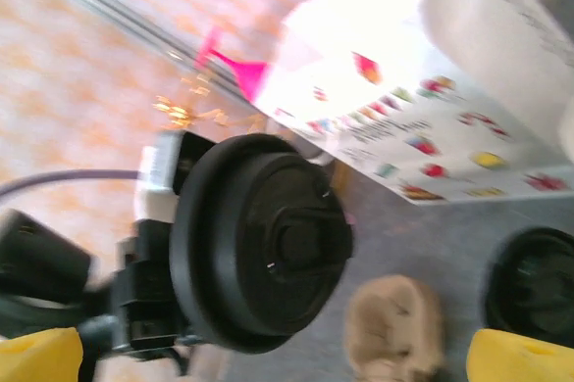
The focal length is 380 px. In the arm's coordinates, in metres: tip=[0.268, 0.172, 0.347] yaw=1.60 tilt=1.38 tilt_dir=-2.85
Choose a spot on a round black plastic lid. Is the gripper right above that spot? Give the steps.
Round black plastic lid: at (536, 292)
Going straight down, the gripper lands: right of the picture
Offset right in the picture ≈ -0.014 m
Offset up in the picture ≈ 0.118 m
Picture right, in the arm's axes = (cos(yaw), sin(yaw)) = (cos(1.60), sin(1.60)) = (-0.029, 1.000)
Picture up, in the arm's axes = (-sin(yaw), cos(yaw)) = (-1.000, -0.029)
Move = offset right × picture right + offset up × picture up = -0.014 × (-0.029, 1.000) + 0.118 × (-1.000, -0.029) = (-0.118, -0.017) m
Goal = tip + move = (0.268, 0.172) + (-0.118, -0.017) = (0.150, 0.155) m
Distance to move = √((-0.118)² + (-0.017)²) = 0.119 m
Lined up (within 0.02 m)? 0.119 ≥ 0.02, so no
